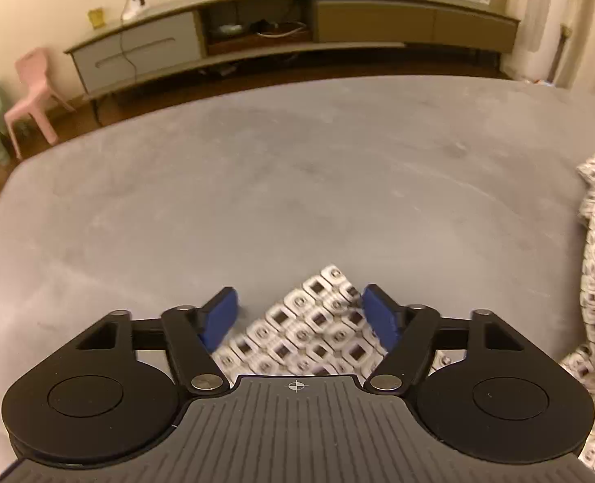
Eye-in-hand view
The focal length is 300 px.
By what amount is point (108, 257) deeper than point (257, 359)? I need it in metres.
0.058 m
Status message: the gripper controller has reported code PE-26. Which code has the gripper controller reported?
The gripper controller has reported code PE-26.
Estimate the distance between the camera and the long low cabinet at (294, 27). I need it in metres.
1.189 m
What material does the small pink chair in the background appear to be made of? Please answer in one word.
Plastic
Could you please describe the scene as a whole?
The scene appears to be an indoor room viewed from just behind a dark gripper, which is positioned over a smooth grey surface. Light material with a dark geometric pattern lies between the gripper's fingers, and similar material is visible at the right edge. A long low cabinet and a small pink chair stand in the background.
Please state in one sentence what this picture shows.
The picture shows a black gripper with blue-tipped fingers over a grey surface on which a piece of patterned material lies, with furniture in the background.
